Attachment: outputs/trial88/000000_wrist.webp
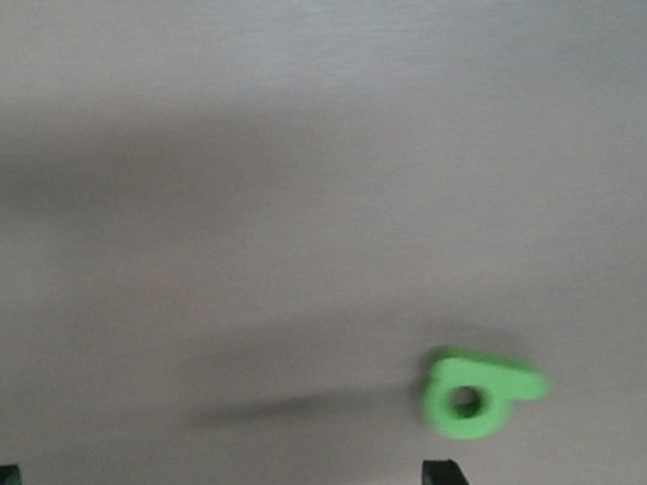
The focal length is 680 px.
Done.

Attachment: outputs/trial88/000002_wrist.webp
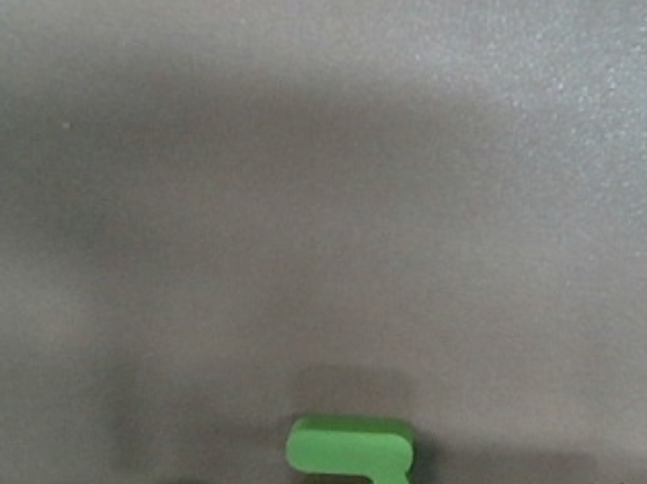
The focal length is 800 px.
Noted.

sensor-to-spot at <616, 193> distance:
14.5 centimetres
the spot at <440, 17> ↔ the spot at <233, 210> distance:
5.2 centimetres
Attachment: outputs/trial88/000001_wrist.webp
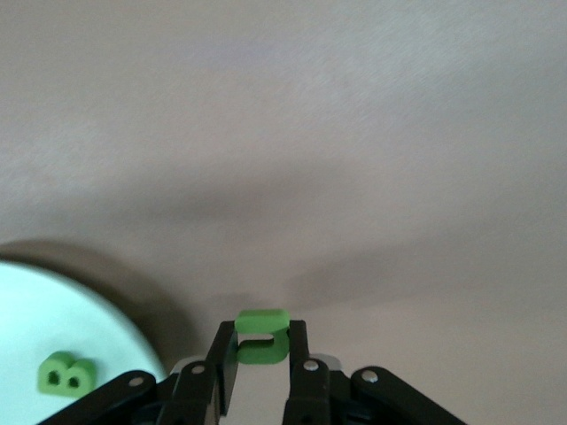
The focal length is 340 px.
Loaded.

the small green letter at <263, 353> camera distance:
14.9 centimetres
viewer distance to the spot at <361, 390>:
10.3 centimetres
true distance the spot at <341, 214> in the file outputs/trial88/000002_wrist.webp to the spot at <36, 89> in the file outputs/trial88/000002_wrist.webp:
6.0 centimetres
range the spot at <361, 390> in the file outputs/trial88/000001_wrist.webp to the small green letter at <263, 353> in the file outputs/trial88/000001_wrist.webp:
5.6 centimetres
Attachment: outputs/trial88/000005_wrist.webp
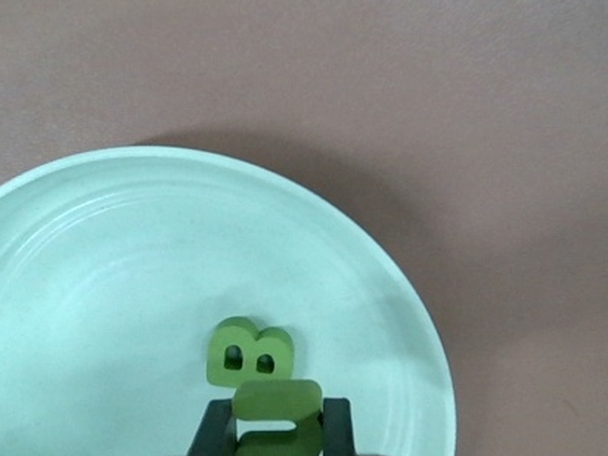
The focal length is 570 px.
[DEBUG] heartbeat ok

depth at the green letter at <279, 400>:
14.8 centimetres
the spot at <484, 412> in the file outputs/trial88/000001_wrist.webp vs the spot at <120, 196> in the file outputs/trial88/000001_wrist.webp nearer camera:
the spot at <120, 196> in the file outputs/trial88/000001_wrist.webp
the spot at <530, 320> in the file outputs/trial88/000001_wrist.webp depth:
20.4 centimetres
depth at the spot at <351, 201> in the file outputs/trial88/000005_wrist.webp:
20.3 centimetres
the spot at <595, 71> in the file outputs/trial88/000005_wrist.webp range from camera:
18.5 centimetres
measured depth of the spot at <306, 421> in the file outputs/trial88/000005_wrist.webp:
14.8 centimetres
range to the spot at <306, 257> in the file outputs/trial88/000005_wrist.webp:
20.4 centimetres
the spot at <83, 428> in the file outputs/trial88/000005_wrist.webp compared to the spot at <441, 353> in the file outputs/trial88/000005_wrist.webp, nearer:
the spot at <441, 353> in the file outputs/trial88/000005_wrist.webp
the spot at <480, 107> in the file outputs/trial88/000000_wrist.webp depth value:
18.4 centimetres
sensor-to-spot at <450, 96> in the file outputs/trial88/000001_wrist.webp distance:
17.5 centimetres
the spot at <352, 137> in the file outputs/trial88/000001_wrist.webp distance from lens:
18.0 centimetres
